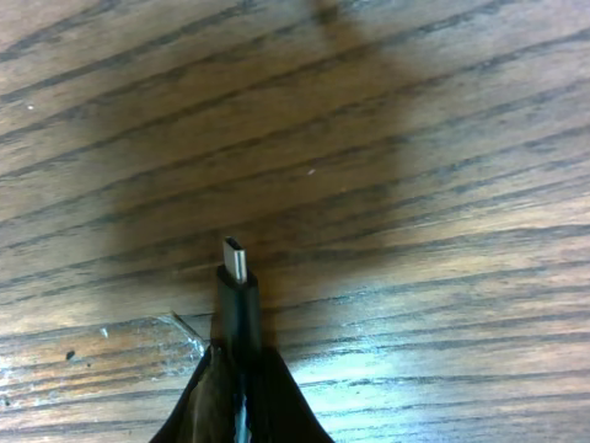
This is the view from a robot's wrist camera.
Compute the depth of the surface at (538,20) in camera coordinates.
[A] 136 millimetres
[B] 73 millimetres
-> [B]
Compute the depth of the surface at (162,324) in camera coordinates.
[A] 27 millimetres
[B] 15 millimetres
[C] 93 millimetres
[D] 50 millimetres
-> [C]
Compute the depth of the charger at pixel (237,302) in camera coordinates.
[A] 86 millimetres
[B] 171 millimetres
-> [A]
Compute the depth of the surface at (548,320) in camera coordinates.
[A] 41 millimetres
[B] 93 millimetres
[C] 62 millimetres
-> [B]
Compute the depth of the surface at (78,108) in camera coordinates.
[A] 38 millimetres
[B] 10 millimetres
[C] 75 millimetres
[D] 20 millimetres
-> [C]
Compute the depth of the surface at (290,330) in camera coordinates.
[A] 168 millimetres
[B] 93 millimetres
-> [B]
